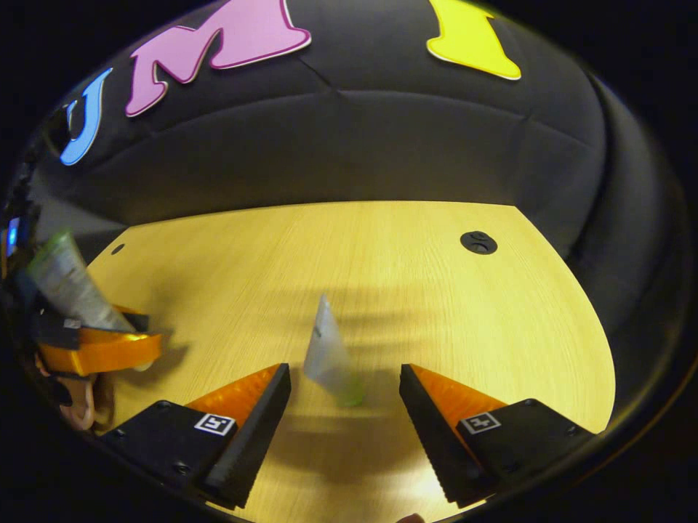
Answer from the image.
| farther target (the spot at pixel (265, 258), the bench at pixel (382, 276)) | the spot at pixel (265, 258) |
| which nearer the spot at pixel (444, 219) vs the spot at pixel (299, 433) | the spot at pixel (299, 433) |
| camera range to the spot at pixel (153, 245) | 40 centimetres |
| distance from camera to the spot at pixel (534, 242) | 28 centimetres |
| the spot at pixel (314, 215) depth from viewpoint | 39 centimetres |
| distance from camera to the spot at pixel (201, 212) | 45 centimetres |
